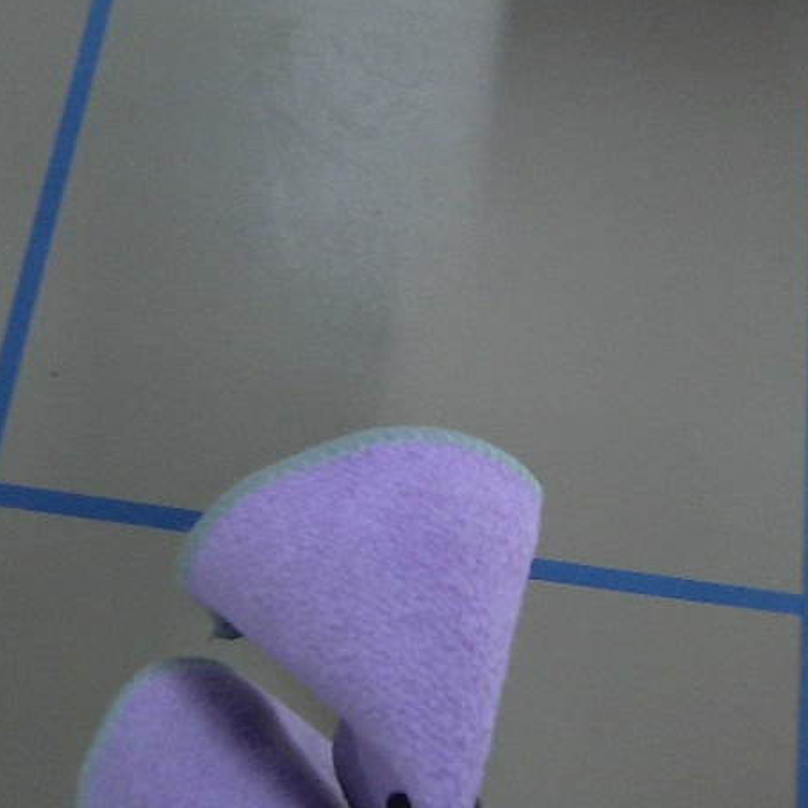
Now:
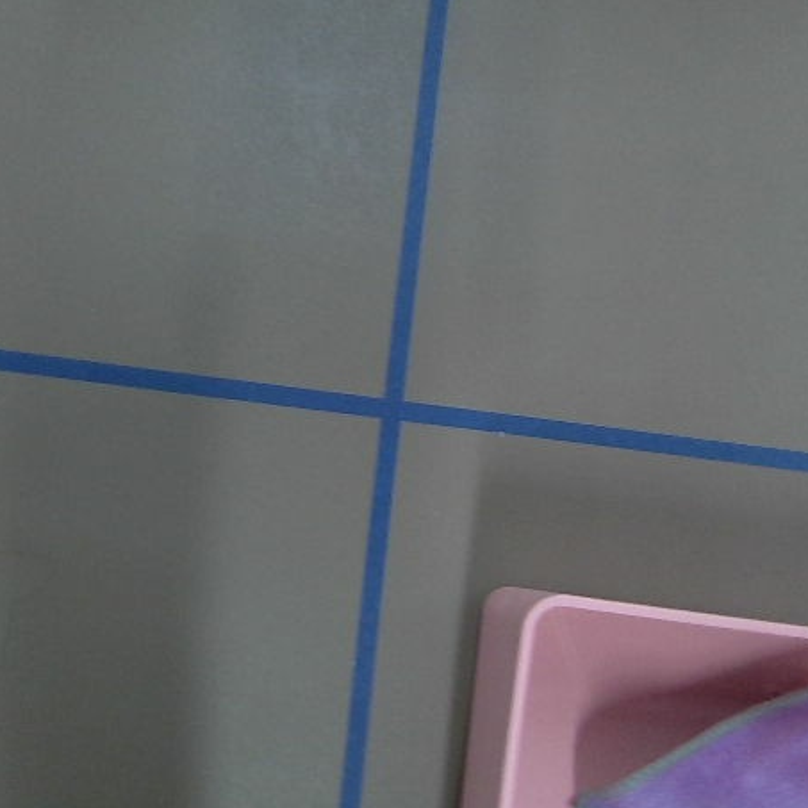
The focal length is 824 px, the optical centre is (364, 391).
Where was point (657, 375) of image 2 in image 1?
out of view
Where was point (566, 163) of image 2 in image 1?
out of view
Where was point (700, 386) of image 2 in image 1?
out of view
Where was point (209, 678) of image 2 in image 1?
out of view
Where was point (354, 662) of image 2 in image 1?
out of view
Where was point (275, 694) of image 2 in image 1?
out of view
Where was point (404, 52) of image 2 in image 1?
[793, 249]
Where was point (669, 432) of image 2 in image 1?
out of view
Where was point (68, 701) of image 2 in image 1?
out of view
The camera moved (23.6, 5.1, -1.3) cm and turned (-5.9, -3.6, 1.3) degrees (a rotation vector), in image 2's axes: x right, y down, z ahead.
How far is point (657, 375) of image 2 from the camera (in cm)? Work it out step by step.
Same point in image 1: out of view, so can't triangulate
Estimated depth: about 42.9 cm
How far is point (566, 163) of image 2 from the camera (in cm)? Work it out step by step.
Same point in image 1: out of view, so can't triangulate
Estimated depth: about 43.6 cm
